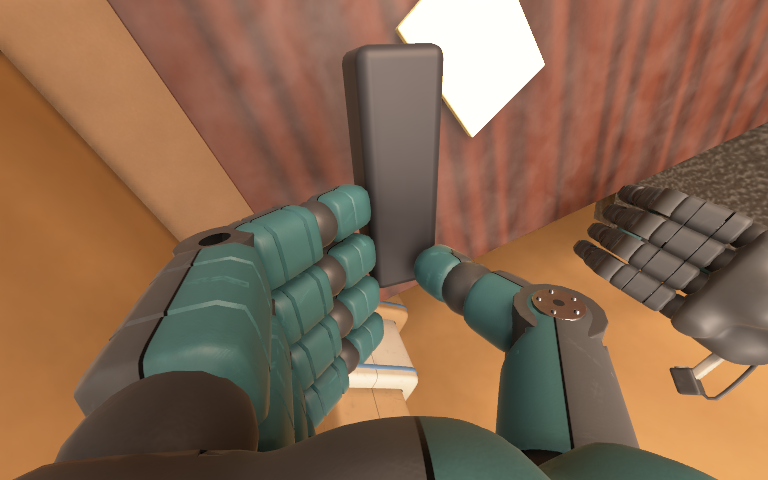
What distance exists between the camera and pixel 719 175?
56.0 cm

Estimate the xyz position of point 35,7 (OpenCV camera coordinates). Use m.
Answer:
(-0.822, -0.548, 0.672)

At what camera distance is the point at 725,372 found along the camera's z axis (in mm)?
814

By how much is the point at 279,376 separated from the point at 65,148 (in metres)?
1.077

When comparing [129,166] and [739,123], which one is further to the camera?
[129,166]

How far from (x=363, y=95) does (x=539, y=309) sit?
0.371ft

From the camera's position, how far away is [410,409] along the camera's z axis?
1.000 meters

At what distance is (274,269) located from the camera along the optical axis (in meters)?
0.103

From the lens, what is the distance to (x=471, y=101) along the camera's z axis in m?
0.290

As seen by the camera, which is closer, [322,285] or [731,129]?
[322,285]

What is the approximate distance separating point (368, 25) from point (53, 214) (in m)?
0.842

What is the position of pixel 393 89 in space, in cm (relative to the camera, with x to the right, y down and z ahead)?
(0.4, -6.7, 12.6)

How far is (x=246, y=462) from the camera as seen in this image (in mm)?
36

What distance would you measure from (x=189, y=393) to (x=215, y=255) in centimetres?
4.5

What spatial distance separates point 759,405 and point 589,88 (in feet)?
3.416

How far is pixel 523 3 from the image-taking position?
0.268 metres

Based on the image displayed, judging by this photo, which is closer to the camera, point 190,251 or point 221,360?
point 221,360

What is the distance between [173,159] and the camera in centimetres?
90.2

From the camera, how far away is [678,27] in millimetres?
325

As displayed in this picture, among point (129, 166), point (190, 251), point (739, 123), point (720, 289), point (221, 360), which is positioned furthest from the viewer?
point (129, 166)

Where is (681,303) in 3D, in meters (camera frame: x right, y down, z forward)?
(0.292, 0.062, 0.280)

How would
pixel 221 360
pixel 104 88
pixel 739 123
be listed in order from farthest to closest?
1. pixel 104 88
2. pixel 739 123
3. pixel 221 360

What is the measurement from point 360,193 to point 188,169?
102.5 cm
